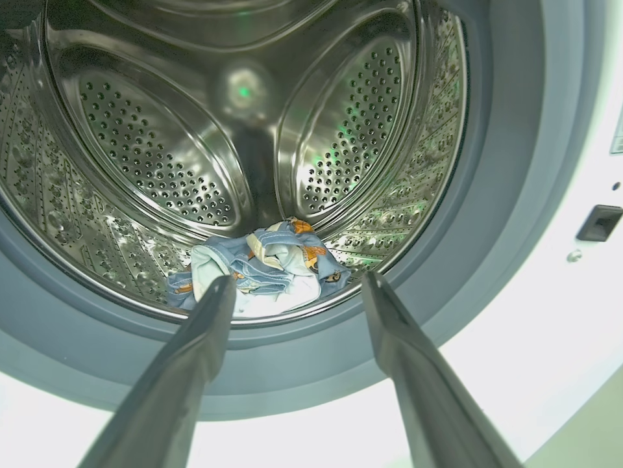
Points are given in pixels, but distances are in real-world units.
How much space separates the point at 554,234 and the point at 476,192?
45 millimetres

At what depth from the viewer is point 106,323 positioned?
0.209 m

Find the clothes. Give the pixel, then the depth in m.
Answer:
[265,264], 0.298 m

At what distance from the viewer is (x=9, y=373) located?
157 mm

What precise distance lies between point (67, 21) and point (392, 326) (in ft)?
1.326

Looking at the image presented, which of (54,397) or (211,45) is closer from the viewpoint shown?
(54,397)

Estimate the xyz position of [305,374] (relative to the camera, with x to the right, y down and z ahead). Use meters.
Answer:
(-0.004, 0.096, 0.216)

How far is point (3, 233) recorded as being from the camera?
164mm

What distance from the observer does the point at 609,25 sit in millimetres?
110

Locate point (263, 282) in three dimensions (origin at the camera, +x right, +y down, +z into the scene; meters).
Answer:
(-0.045, 0.046, 0.297)

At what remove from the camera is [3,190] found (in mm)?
167

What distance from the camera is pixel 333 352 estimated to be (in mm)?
223

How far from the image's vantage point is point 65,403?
177mm

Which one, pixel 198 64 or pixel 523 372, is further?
pixel 198 64

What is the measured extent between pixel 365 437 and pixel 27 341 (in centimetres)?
24.0

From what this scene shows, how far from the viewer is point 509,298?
192mm

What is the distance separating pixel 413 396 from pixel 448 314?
13.5 centimetres

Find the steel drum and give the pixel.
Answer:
(152,149)

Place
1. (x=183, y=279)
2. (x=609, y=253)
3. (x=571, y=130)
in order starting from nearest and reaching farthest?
(x=571, y=130) < (x=609, y=253) < (x=183, y=279)
